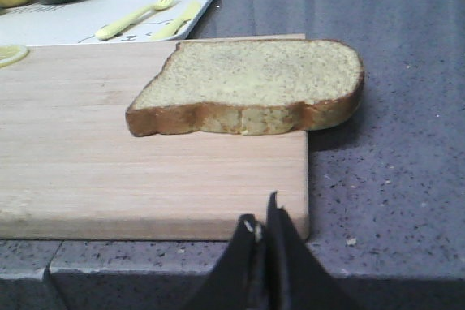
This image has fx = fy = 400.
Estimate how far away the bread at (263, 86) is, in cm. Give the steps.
True span ≈ 13.9 cm
Edges: (144, 88), (362, 85)
Span in the image = √((362 - 144)² + (88 - 85)²) = 218 px
Depth = focal length · true span / span in the image = 400 · 13.9 / 218 = 25.5 cm
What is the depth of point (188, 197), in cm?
19.5
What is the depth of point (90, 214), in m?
0.192
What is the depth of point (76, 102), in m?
0.293
